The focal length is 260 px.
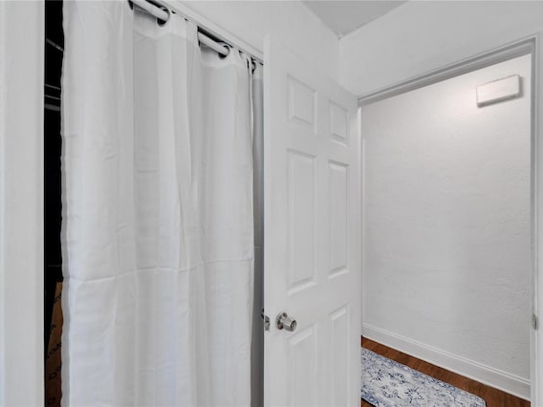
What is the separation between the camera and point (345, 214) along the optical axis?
4.67 feet

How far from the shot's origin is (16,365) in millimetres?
601

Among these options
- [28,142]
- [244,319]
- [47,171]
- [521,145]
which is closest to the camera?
[28,142]

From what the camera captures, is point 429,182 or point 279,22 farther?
point 429,182

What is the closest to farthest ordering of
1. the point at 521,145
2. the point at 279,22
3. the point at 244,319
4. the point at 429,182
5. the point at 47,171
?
1. the point at 47,171
2. the point at 244,319
3. the point at 279,22
4. the point at 521,145
5. the point at 429,182

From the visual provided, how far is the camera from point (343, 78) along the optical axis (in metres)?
1.67

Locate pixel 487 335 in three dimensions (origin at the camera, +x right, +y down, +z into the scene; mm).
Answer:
(1673, 1029, 2043)

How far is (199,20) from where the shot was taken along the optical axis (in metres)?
0.96

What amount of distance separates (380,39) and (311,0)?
17.7 inches

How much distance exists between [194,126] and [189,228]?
37 centimetres

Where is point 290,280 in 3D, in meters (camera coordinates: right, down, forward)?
(0.08, 0.32, 1.08)

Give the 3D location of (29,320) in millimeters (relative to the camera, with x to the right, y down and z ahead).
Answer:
(-577, 279, 616)

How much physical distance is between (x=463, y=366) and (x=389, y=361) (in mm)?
552

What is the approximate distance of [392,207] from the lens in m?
2.57

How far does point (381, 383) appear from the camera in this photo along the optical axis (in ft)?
6.69

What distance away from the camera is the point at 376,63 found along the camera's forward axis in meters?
1.51

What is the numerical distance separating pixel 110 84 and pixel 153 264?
55cm

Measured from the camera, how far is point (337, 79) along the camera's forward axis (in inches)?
66.2

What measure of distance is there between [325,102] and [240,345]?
1156 millimetres

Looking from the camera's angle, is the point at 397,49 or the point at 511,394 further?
the point at 511,394

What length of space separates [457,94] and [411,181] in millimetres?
788

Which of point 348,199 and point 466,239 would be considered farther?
point 466,239

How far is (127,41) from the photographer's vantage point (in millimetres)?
778
